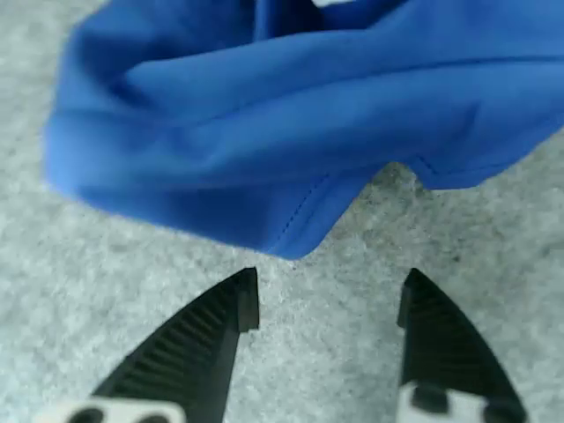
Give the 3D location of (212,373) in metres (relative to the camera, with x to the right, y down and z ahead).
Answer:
(-0.015, 0.036, 0.088)

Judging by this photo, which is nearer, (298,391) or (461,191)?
(461,191)

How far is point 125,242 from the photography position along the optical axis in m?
0.165

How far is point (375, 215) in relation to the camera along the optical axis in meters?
0.160

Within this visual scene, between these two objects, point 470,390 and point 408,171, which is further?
point 408,171

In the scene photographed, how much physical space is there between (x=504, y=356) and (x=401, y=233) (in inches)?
3.14

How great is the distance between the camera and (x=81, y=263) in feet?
0.551

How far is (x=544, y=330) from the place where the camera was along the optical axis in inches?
6.93

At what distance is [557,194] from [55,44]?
196mm

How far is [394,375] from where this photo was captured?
18.5cm

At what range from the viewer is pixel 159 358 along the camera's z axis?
0.090 meters

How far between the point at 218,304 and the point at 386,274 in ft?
0.275

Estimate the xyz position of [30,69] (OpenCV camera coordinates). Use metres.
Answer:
(-0.090, -0.052, 0.144)

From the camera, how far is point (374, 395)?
0.189 m

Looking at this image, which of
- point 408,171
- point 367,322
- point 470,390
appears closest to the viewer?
point 470,390

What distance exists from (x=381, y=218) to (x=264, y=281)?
0.181 feet

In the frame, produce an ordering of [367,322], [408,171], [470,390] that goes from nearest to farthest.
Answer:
[470,390] → [408,171] → [367,322]

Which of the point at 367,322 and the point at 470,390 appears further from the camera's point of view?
the point at 367,322

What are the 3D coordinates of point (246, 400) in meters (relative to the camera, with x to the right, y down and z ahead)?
(-0.016, 0.090, 0.190)

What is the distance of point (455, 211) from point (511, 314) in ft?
0.185

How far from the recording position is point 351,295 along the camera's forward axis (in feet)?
0.563

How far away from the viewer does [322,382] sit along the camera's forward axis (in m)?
0.187

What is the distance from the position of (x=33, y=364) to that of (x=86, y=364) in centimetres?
2.6
